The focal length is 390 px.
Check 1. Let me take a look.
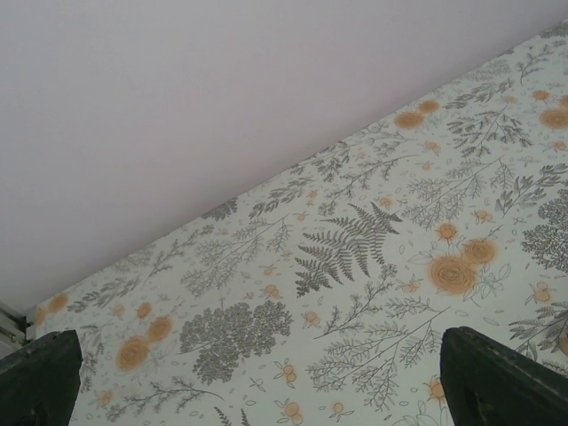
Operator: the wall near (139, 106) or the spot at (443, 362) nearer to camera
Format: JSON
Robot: {"estimate": "spot at (443, 362)"}
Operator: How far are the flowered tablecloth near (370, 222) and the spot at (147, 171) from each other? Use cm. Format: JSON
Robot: {"estimate_cm": 29.2}
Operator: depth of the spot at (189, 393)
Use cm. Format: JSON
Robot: {"estimate_cm": 38.8}
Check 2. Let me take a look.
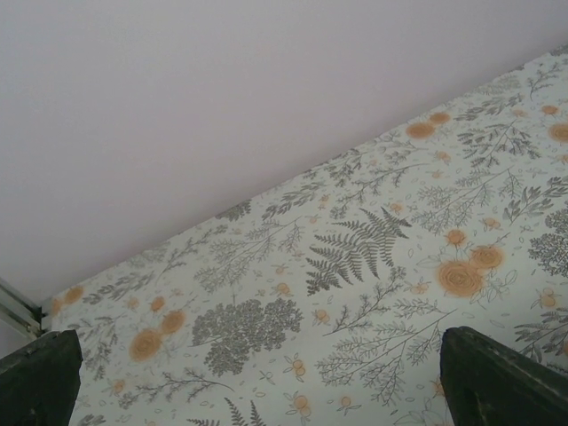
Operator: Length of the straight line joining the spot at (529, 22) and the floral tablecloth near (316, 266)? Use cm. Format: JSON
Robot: {"estimate_cm": 52.3}
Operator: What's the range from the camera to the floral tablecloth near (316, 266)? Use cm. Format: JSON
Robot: {"estimate_cm": 47.4}
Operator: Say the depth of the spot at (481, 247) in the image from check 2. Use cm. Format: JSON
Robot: {"estimate_cm": 44.7}
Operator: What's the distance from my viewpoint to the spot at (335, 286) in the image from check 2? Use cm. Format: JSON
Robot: {"estimate_cm": 45.0}
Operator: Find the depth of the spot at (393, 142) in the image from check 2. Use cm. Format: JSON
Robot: {"estimate_cm": 59.9}
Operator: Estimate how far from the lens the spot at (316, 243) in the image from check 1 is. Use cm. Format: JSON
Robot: {"estimate_cm": 47.7}
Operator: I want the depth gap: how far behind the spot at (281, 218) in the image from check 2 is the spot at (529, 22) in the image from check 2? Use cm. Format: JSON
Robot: {"estimate_cm": 8.9}
